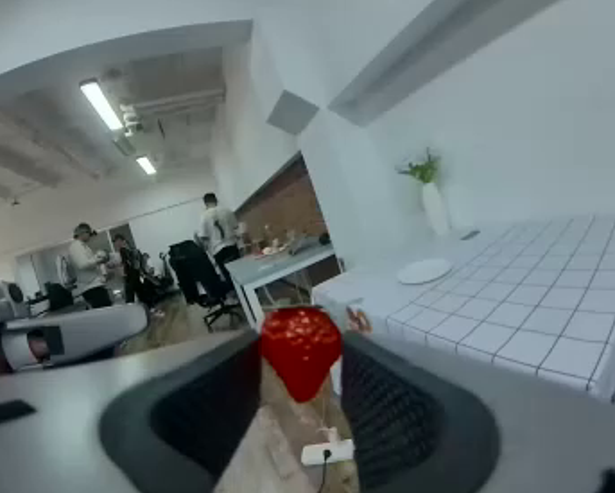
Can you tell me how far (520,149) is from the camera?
2.239 ft

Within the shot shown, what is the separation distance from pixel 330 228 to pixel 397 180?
548 mm

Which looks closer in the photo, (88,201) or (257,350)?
(257,350)

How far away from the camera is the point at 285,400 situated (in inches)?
61.93

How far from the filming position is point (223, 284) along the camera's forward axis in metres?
3.135

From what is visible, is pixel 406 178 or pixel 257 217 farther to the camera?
pixel 257 217

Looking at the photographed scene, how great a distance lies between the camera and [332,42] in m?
1.004

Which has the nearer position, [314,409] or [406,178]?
[406,178]

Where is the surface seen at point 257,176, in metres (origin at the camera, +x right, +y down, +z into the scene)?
(-0.580, -0.794, 3.008)

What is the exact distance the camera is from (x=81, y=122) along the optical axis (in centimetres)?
308.9

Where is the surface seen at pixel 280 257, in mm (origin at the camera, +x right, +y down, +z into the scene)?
(-195, 81, 1985)

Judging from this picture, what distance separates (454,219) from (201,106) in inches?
141.43

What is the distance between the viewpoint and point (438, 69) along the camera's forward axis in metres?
0.802

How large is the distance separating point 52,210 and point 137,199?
2020mm

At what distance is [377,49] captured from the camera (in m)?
0.820

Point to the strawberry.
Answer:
(302,350)

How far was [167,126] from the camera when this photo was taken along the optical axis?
3.922 meters

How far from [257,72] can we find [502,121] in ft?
4.441
